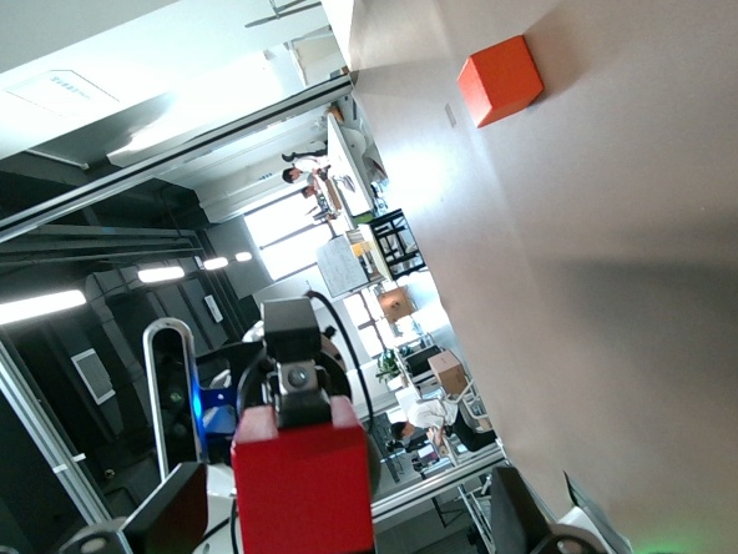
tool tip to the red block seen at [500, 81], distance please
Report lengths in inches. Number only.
14.1
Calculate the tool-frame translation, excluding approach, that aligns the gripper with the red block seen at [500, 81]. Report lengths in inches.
4.3 right, 8.5 up
